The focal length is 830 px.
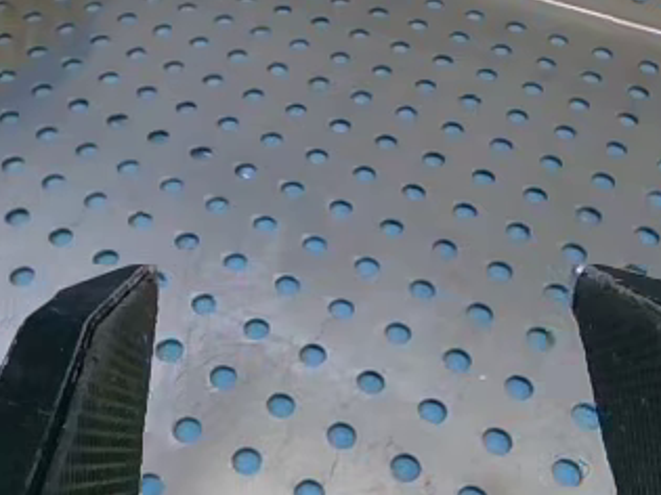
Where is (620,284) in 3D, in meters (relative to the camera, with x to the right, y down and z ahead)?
(0.032, 0.004, 0.094)

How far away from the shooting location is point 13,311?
0.671 feet

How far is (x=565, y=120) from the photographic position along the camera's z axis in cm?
26.0

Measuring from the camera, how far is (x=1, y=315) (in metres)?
0.203

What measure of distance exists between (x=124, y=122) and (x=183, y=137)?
0.81 inches

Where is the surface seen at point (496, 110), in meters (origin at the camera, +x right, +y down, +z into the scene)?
(0.052, -0.043, 0.261)

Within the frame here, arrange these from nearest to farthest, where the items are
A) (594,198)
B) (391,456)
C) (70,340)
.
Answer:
(70,340)
(391,456)
(594,198)

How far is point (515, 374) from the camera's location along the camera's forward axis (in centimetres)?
20.1

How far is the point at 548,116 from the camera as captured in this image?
0.856ft

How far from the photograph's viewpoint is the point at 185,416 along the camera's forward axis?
189 mm

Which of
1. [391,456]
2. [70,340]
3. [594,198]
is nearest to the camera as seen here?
[70,340]

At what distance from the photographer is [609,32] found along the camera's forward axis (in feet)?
0.956

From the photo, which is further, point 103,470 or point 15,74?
point 15,74

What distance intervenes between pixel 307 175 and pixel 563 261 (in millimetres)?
74

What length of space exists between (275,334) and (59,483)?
140 mm

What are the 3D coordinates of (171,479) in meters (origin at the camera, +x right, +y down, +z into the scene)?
(-0.034, 0.050, 0.178)

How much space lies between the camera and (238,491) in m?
0.178

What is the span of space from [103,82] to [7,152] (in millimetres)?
41

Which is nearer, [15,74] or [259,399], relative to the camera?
[259,399]

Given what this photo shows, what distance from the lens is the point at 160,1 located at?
29.4 cm

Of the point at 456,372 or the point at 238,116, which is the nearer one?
the point at 456,372

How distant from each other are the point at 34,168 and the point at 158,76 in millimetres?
53

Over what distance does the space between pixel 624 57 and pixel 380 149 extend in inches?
3.83
